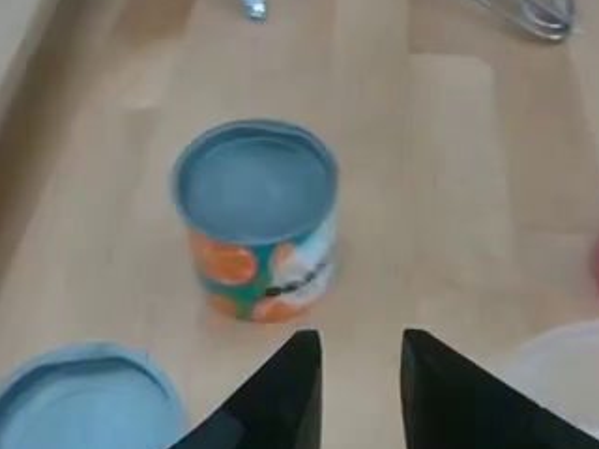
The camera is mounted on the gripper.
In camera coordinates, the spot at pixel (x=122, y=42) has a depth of 38.4 cm.
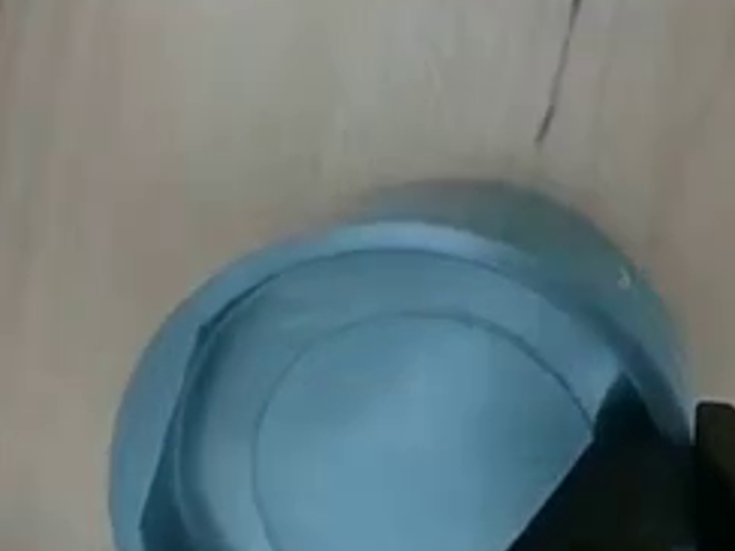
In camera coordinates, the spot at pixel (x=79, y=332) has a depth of 14.9 cm.
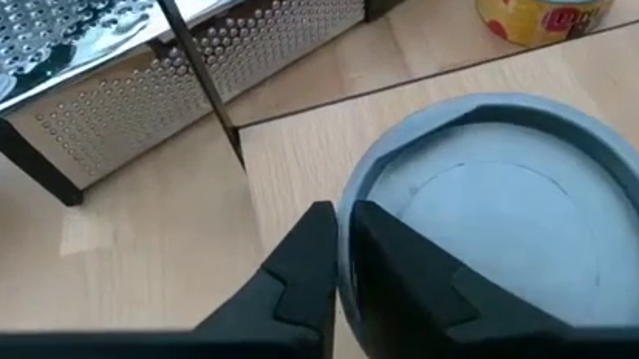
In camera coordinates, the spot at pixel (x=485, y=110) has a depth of 11.0 cm.
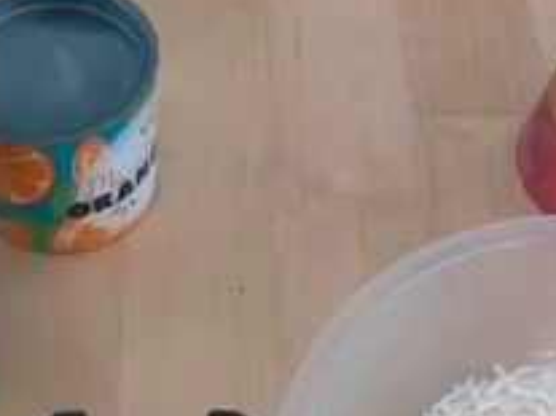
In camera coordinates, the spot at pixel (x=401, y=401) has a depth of 24.1 cm.
